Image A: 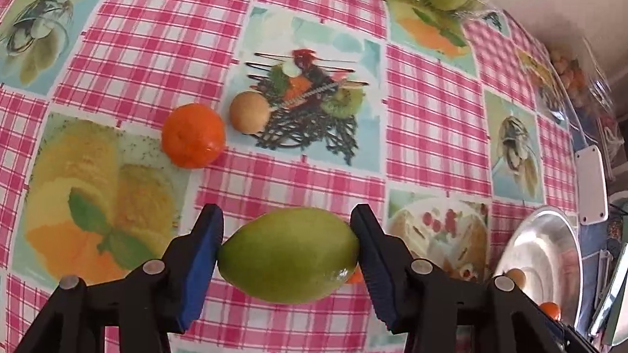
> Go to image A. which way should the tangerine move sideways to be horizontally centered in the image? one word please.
right
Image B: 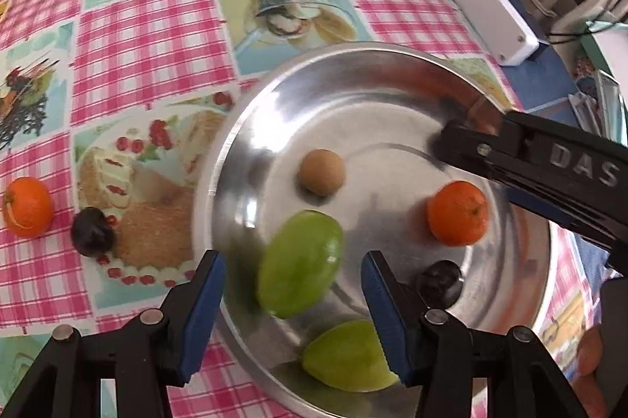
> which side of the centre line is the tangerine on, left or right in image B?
right
